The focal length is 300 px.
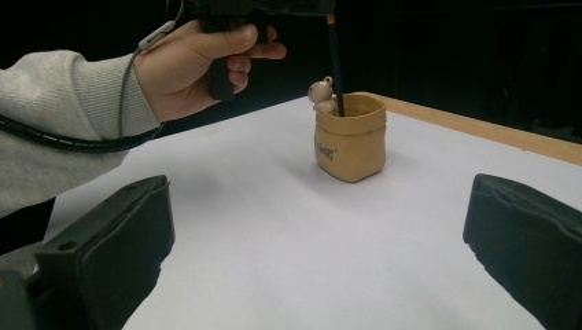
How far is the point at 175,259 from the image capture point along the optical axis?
0.257 meters

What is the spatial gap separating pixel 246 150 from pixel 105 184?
0.193 metres

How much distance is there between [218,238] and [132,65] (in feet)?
0.584

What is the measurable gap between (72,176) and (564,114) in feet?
7.454

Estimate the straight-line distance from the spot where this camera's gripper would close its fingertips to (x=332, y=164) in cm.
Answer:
22.1

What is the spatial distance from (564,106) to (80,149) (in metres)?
2.249

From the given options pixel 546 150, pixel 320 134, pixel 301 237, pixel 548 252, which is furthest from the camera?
pixel 546 150

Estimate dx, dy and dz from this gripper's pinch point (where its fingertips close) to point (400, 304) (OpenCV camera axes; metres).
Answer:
(0.063, 0.086, 0.083)

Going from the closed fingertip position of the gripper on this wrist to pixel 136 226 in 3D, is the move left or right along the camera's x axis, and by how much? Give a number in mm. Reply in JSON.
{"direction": "left", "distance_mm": 45}

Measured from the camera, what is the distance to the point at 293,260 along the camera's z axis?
0.790 feet

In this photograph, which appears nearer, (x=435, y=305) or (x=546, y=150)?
(x=435, y=305)

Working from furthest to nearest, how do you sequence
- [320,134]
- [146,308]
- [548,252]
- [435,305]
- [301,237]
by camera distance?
[320,134] > [301,237] > [146,308] > [435,305] > [548,252]

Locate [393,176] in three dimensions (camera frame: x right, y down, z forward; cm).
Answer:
(11.4, 1.3, 33.2)

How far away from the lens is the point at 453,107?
4.786 feet

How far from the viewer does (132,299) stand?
2.70 inches

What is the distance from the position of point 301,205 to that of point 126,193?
9.34 inches

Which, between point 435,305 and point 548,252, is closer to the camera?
point 548,252

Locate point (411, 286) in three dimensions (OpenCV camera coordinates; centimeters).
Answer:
(8.4, 8.5, 20.6)

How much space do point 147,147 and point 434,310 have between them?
18.21 inches

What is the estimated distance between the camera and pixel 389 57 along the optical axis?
145.8 centimetres

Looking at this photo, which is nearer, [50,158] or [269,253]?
[269,253]

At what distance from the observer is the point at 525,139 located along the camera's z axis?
40.4 cm

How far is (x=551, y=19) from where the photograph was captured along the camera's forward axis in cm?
91.9

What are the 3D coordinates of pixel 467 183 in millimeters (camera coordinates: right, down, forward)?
(181, 19, 303)

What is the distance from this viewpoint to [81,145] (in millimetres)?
278

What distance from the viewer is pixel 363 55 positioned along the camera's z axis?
1416mm

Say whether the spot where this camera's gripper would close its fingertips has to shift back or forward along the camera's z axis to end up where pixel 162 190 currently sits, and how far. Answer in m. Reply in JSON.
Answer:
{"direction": "back", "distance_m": 0.028}
